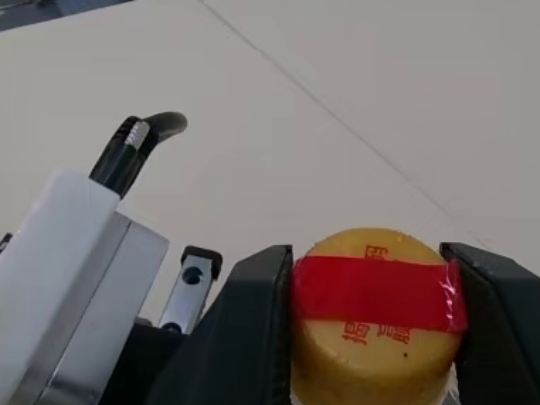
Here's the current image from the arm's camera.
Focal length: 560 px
the yellowish cap near 372,375 observed depth (centimetres)	8
less depth (the spot at pixel 441,221 vs the spot at pixel 379,255)	spot at pixel 379,255
distance from camera to the spot at pixel 233,336 (centimetres)	7
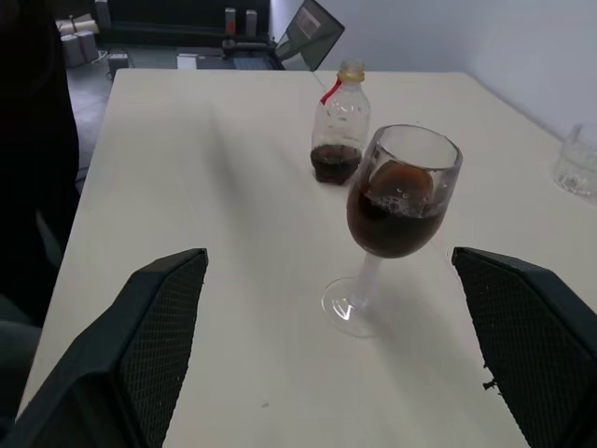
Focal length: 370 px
the spot at pixel 206,124 observed depth (centimetres)	57
less depth (the little drink near 333,163 vs the spot at pixel 368,213)	spot at pixel 368,213
distance from camera to the cream tabletop near 187,168 (centimetres)	49
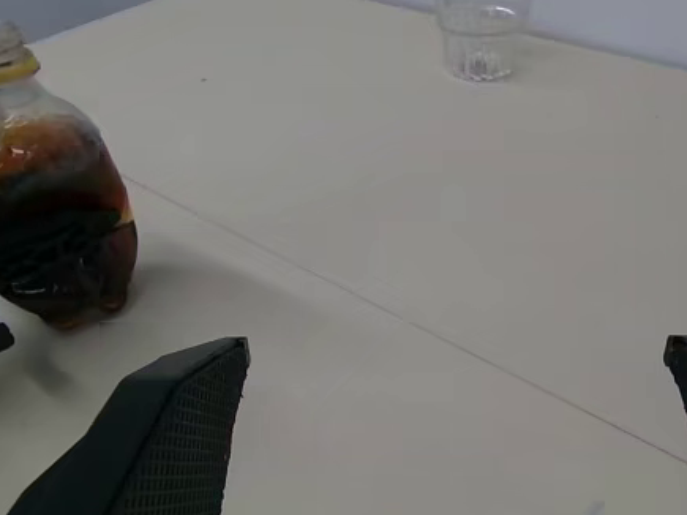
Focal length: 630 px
the bottle near 40,187 observed depth (centimetres)	31
less depth (the spot at pixel 504,206 vs the spot at pixel 105,188)	spot at pixel 105,188
distance from camera to the spot at pixel 269,272 (centimetres)	37
